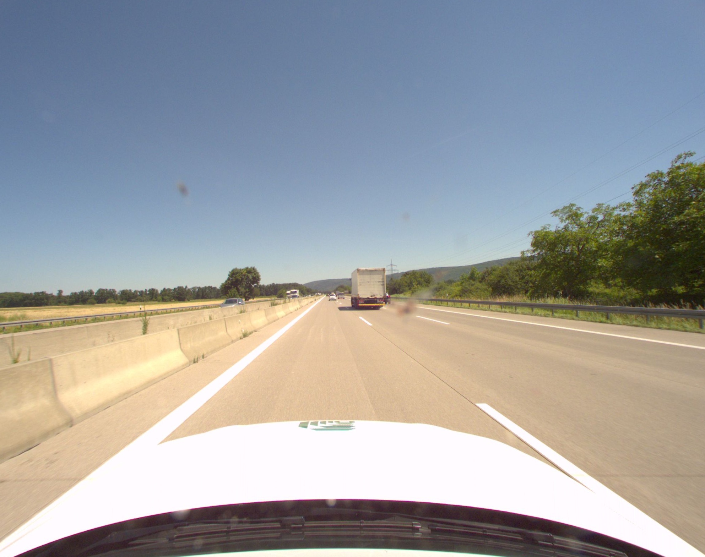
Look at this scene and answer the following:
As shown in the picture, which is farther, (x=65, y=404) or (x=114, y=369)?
(x=114, y=369)

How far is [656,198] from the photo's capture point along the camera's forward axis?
22.3 meters

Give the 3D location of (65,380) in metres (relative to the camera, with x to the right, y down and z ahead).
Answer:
(-3.60, 1.25, 3.95)

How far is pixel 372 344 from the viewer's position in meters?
10.3

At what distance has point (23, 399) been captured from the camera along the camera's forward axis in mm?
3369

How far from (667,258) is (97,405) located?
1076 inches

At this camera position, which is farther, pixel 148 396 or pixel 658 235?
pixel 658 235

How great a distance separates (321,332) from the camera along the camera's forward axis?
44.2 feet

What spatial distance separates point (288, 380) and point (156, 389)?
85.7 inches

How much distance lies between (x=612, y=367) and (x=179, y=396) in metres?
7.93

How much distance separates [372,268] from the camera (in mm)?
30474

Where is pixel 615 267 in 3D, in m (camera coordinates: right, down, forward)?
(19.46, -0.80, 27.76)

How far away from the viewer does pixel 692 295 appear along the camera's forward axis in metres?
22.6

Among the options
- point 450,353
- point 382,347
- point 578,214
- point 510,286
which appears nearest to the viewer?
point 450,353

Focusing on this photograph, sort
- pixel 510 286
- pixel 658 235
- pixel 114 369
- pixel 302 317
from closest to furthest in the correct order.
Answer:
pixel 114 369 → pixel 302 317 → pixel 658 235 → pixel 510 286

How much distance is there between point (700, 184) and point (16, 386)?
100ft

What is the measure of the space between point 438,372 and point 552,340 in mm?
6093

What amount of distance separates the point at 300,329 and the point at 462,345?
7275mm

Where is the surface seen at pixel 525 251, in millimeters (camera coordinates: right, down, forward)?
(16550, -2512, 35346)

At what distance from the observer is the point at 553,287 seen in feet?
114

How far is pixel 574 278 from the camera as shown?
102ft

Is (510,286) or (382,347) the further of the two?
(510,286)

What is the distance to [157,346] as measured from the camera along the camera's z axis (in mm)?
6325
